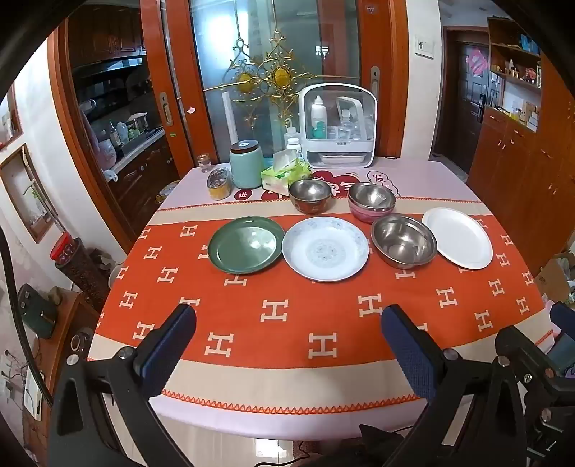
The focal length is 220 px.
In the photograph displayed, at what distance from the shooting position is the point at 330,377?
28.7 cm

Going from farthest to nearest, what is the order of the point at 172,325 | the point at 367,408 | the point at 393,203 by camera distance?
the point at 393,203
the point at 367,408
the point at 172,325

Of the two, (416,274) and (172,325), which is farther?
(416,274)

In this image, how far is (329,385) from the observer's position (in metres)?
0.28

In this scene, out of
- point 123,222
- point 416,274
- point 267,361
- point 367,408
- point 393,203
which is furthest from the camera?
point 123,222

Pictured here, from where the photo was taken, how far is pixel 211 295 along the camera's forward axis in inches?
16.15

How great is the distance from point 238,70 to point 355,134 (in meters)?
0.49

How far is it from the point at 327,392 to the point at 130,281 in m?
0.50

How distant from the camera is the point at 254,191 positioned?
671 mm

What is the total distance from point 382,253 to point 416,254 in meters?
0.11

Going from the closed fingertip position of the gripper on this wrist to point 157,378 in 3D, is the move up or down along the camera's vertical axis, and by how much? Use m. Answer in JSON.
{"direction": "down", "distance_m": 0.019}

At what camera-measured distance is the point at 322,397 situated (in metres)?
0.27

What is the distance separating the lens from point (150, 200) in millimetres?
1541

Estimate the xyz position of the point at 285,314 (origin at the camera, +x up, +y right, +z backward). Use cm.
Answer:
(-12.4, -0.2, -37.2)

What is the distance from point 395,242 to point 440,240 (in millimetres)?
135

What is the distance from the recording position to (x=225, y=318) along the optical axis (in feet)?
1.23

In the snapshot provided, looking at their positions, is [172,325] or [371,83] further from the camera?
[371,83]

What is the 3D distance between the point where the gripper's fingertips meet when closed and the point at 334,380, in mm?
240

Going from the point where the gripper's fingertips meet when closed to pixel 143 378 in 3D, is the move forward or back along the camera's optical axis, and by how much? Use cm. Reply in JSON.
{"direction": "back", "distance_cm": 7.4}

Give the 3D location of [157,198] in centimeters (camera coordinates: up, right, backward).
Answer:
(38.0, -107.1, -159.5)

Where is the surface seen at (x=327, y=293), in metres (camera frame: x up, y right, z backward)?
(-0.091, 0.076, -0.396)

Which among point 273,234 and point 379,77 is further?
point 379,77

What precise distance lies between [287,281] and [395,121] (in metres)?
0.76

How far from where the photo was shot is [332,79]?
64.1 centimetres

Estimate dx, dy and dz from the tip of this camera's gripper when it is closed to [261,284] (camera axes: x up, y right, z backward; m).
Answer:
(-0.044, -0.048, -0.291)

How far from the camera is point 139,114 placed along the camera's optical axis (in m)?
1.49

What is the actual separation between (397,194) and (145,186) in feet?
5.64
